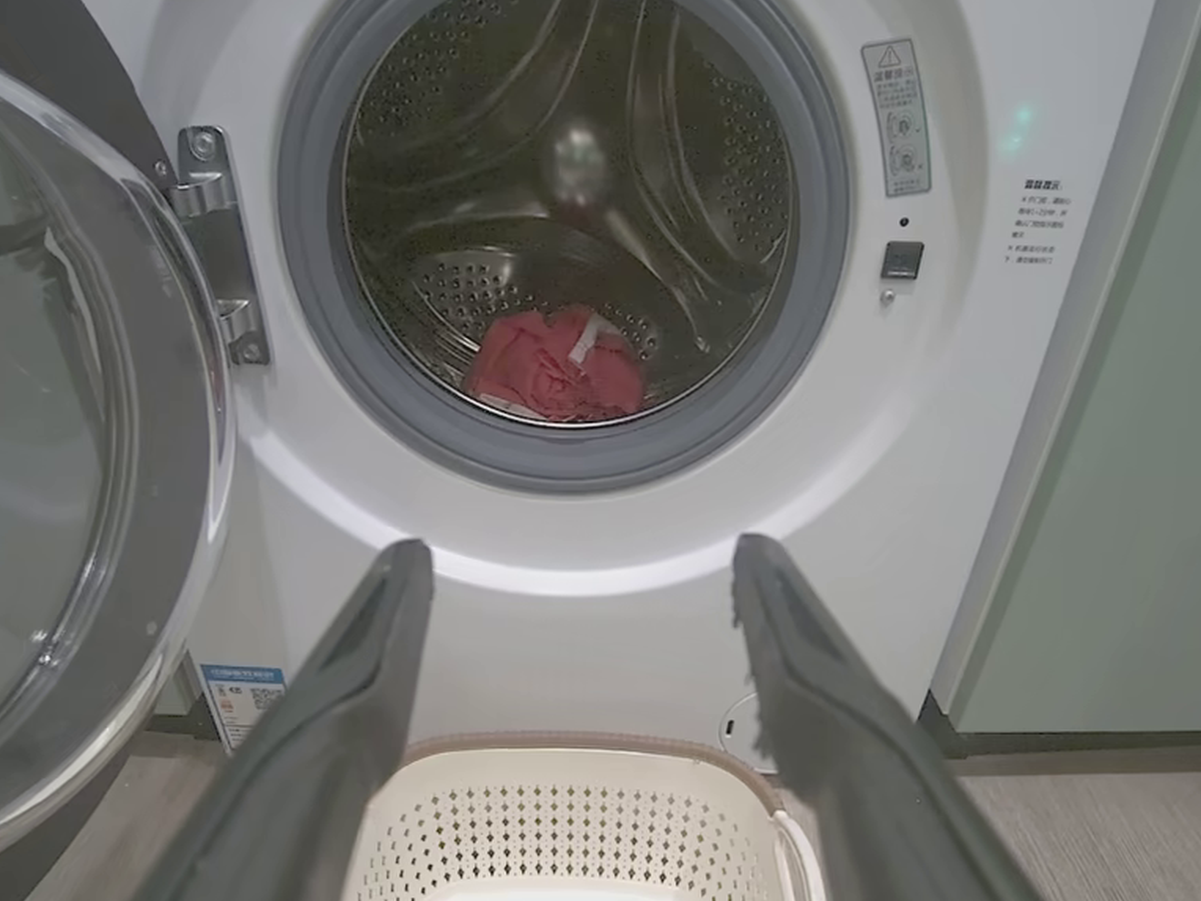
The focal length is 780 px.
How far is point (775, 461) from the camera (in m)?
0.535
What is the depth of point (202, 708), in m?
0.697
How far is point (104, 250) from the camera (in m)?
0.314
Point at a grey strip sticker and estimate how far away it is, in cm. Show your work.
Position in the image: (898, 118)
Endpoints: (887, 42), (914, 194)
Size in the image = √((914 - 887)² + (194 - 42)²) = 154 px
Physical size ≈ 8.0 cm
Depth = focal length · physical size / size in the image = 780 · 8.0 / 154 = 40.5 cm
